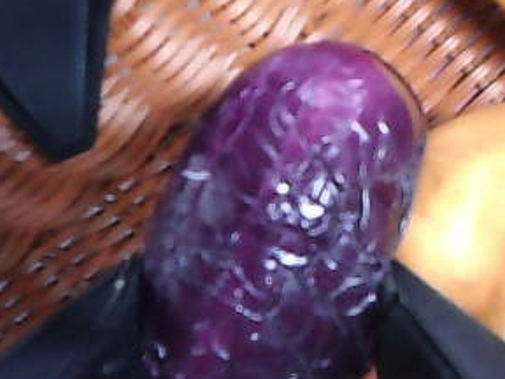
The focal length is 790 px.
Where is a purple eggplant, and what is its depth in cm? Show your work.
Location: (281, 214)
Edges: (144, 270), (372, 329)
Size in pixels = √((372 − 144)² + (329 − 270)²) = 236 px
True size ≈ 3.2 cm
Distance = focal length × true size ÷ size in pixels = 790 × 3.2 ÷ 236 = 10.7 cm
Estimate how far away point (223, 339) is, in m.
0.103
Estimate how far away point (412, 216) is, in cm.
16.1
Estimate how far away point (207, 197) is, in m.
0.103
